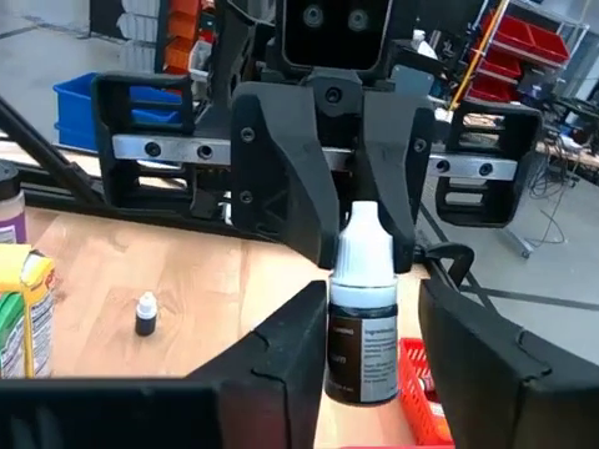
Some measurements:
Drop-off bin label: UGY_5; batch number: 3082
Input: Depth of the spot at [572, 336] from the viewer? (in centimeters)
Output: 203.8 centimeters
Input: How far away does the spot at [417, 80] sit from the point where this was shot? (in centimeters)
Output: 201.4 centimeters
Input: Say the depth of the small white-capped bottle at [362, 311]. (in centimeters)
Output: 9.5 centimeters
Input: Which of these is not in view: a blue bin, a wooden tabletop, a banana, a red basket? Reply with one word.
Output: Banana
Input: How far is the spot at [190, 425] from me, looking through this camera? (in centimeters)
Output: 3.6 centimeters
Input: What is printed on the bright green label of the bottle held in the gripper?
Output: The label on the held bottle isn't bright green; it is dark brown with a pale text panel.
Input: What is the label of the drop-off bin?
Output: The drop-off bin is labelled UGY_5.
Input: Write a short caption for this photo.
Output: Robot grippers at a wooden workbench
